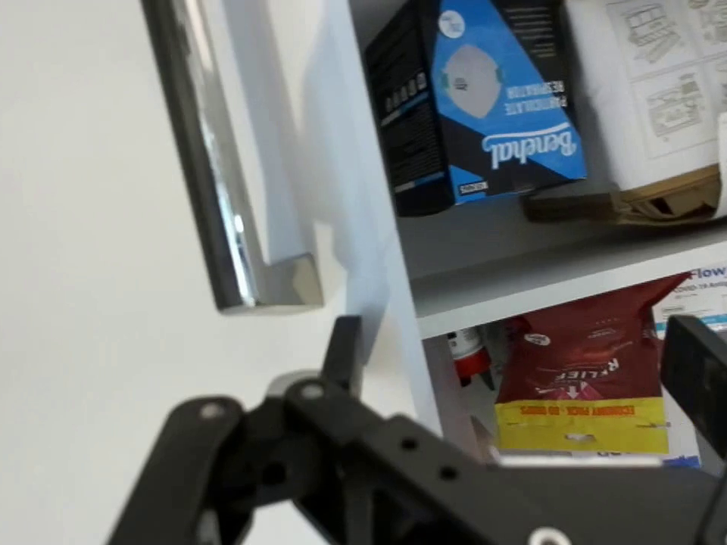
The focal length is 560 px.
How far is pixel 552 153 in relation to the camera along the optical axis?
17.79 inches

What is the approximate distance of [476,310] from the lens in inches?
15.07

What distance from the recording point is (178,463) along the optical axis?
0.312 ft

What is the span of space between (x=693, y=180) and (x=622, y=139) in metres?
0.068

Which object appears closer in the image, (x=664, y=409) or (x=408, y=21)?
(x=408, y=21)

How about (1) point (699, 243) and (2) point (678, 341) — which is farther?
(1) point (699, 243)

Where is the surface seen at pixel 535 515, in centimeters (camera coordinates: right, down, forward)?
(2.3, 3.2, 7.2)

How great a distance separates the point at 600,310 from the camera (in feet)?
1.378

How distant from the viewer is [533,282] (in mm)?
418

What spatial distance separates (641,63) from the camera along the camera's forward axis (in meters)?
0.446

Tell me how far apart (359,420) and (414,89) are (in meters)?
0.395

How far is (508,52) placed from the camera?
44.6cm

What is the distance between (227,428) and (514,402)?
1.574 ft

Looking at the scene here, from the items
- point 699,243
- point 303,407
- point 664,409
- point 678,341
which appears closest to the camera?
point 303,407

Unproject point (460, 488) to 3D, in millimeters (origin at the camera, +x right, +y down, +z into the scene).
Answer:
(14, 32, 80)

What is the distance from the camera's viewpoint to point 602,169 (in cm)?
47.8

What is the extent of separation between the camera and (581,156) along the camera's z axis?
0.461 meters

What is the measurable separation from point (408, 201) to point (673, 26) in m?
0.266

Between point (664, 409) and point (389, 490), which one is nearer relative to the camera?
point (389, 490)

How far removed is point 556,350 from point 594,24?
0.274 metres

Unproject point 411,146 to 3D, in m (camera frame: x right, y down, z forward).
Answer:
(0.042, -0.109, 0.477)

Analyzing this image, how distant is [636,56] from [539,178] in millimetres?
131

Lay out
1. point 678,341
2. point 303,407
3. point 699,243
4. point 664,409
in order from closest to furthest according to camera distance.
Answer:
point 303,407
point 678,341
point 699,243
point 664,409
